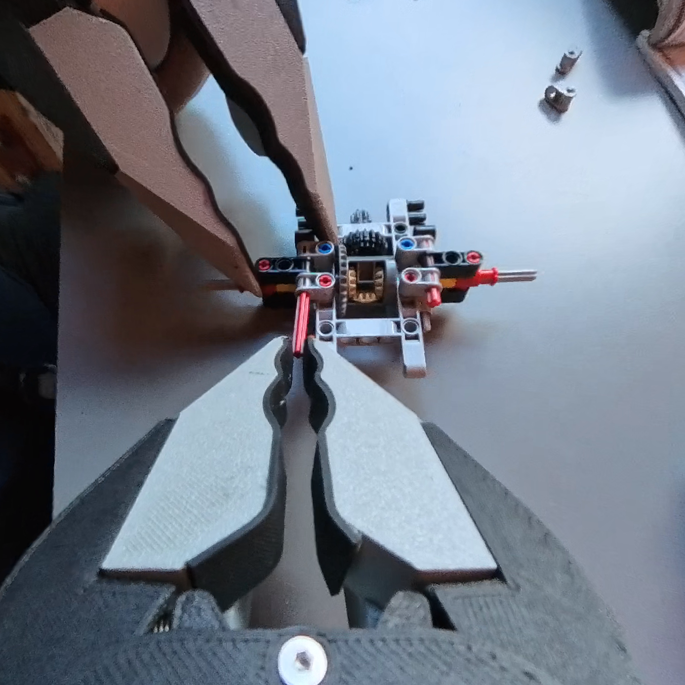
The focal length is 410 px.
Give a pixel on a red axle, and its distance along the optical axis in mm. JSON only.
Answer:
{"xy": [301, 320], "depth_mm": 152}

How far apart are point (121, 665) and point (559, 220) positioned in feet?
0.78

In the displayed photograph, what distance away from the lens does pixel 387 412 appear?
0.10 metres

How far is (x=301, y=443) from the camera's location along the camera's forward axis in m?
0.16

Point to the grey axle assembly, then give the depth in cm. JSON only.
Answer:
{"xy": [372, 286], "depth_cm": 17.0}

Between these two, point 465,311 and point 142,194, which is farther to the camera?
point 465,311

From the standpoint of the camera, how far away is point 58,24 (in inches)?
4.68

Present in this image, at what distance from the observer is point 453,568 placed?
2.49 inches

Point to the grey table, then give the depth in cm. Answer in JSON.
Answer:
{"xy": [498, 422], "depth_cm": 16.9}

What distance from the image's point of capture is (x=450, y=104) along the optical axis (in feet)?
0.81

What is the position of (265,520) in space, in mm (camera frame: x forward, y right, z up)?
(68, -14, -32)

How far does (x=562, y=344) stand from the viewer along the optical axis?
7.39 inches

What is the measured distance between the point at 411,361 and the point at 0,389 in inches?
7.65

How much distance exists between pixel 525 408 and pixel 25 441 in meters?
0.24

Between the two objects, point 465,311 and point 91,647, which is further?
point 465,311

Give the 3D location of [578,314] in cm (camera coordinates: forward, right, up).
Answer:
(19.5, 10.3, 1.0)

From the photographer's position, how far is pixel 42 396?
0.20 meters

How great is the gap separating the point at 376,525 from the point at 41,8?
16.3cm

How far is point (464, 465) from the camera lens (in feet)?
0.28

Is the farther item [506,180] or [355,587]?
[506,180]
